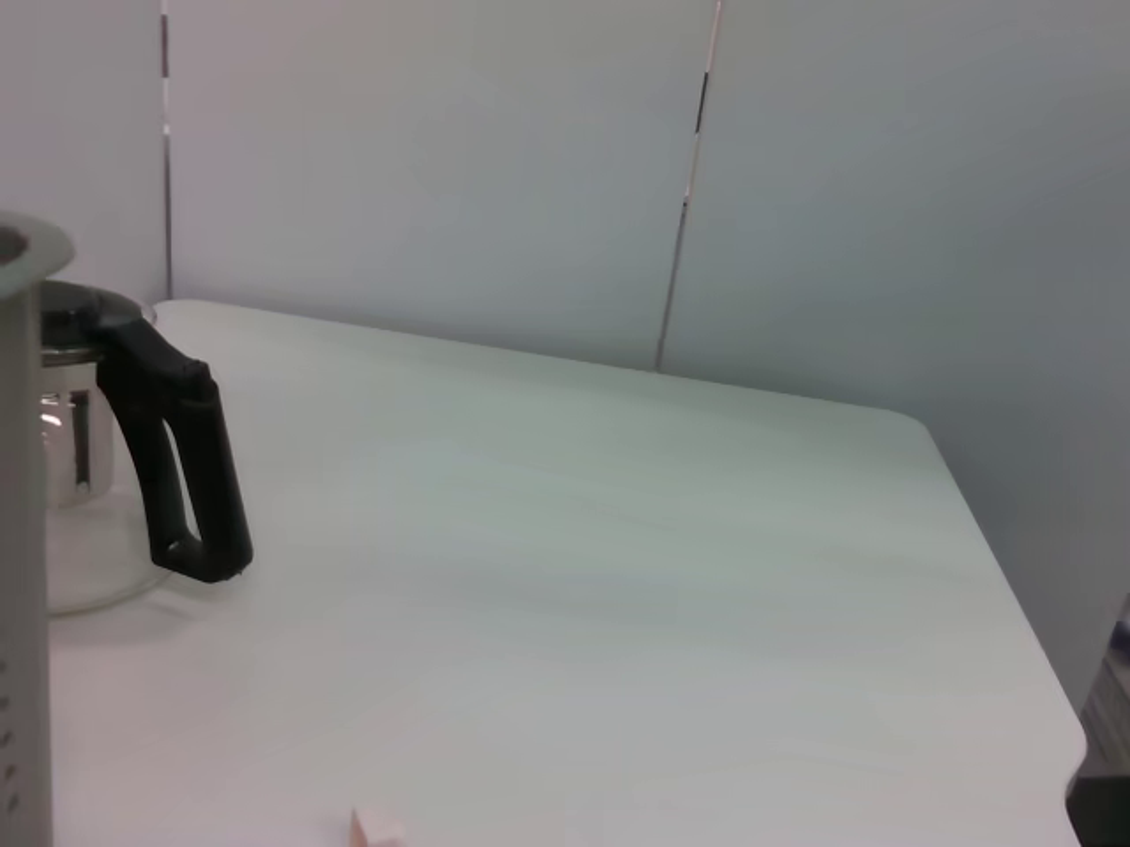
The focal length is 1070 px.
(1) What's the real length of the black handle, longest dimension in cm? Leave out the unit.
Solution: 10.9
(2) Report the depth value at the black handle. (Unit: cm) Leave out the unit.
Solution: 41.4
